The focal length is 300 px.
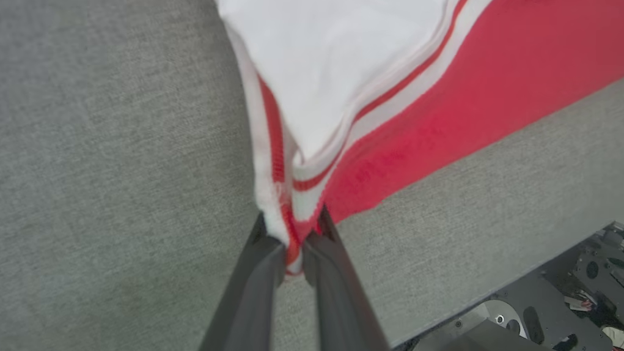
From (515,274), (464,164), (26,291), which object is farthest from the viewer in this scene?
(515,274)

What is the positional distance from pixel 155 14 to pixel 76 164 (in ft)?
0.212

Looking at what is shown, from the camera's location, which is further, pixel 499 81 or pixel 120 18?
pixel 499 81

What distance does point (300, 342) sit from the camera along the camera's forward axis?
0.451ft

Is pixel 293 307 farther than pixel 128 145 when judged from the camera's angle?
Yes

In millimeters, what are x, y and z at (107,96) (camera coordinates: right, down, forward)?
(-77, -30, 105)

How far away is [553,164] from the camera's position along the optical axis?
17.0 centimetres

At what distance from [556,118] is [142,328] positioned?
0.741ft

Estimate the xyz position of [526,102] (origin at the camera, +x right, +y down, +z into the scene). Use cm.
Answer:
(10.8, -3.7, 15.9)

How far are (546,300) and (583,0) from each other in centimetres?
43.0

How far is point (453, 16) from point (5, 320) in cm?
22.2

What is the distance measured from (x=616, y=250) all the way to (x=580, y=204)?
1.081 ft

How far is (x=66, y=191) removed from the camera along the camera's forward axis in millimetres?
102

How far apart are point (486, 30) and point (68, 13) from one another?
0.178 m

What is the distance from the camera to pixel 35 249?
0.101m

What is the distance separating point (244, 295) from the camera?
0.210ft

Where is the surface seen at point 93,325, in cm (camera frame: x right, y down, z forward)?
(-8.8, 6.0, 10.9)

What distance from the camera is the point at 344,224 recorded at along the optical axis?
13.6 centimetres

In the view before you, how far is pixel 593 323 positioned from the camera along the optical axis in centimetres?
45.6

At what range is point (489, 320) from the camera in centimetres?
40.2

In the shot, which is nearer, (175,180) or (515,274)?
(175,180)

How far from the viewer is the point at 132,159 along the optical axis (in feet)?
0.356

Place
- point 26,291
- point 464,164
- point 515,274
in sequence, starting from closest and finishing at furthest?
point 26,291, point 464,164, point 515,274
